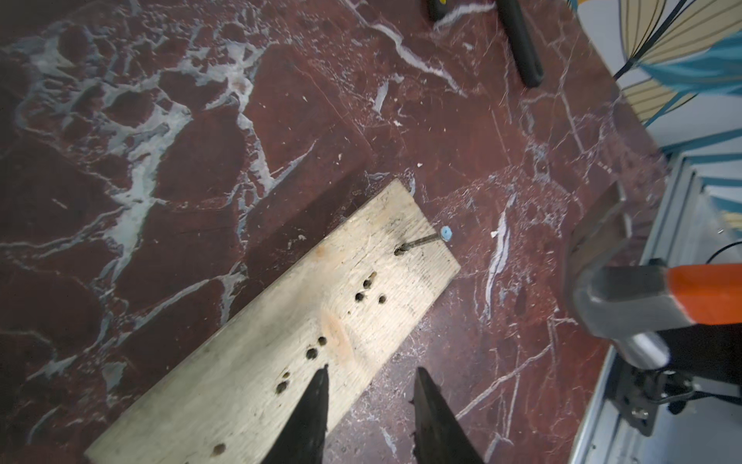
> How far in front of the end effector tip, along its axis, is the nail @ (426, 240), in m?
0.096
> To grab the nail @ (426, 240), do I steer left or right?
right
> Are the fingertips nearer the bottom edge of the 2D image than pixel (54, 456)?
no
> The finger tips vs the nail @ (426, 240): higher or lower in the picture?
lower
